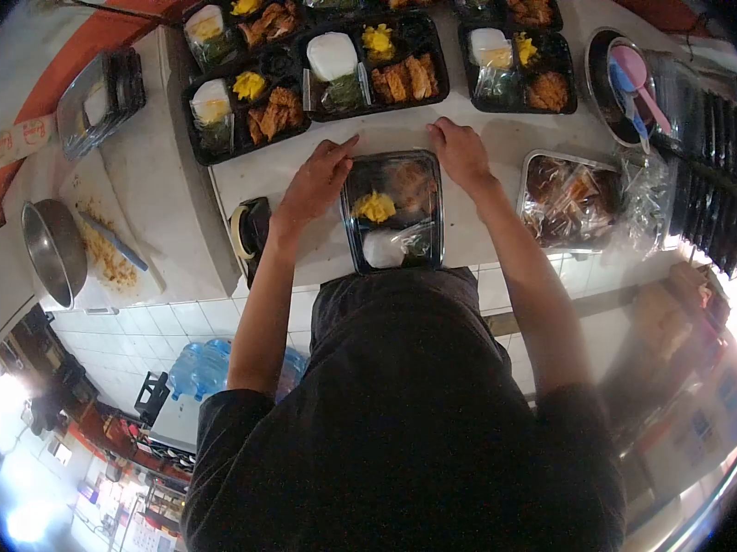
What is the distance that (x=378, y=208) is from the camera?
0.491m

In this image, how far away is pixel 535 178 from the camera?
1.436 ft

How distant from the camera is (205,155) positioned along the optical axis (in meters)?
0.447

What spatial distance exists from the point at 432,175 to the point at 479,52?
0.779 feet

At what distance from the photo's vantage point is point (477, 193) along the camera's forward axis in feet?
1.245

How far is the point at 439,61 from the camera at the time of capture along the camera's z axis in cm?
35.1

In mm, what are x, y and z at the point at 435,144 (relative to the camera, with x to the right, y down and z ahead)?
(108, -211, 412)

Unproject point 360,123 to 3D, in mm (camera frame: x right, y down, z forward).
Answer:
(-12, -261, 434)

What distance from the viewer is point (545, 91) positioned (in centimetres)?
35.2

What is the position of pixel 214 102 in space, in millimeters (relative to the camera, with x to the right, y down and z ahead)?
(-264, -298, 367)

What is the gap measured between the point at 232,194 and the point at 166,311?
1.857 meters

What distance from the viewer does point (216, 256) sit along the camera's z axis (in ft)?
1.946

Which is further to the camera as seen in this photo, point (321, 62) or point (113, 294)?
point (113, 294)

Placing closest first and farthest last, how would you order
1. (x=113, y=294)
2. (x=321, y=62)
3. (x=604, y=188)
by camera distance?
(x=321, y=62)
(x=604, y=188)
(x=113, y=294)

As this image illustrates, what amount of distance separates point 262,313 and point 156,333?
7.636 ft

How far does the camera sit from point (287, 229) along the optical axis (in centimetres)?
38.5

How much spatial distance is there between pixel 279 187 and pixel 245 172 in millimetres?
77

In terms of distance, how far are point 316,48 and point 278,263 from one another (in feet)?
1.104

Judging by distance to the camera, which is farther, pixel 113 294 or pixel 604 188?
pixel 113 294

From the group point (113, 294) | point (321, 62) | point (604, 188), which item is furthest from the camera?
point (113, 294)

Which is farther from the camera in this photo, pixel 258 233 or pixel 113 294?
pixel 113 294

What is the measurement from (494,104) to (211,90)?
0.487 m

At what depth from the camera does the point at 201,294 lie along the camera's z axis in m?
0.624
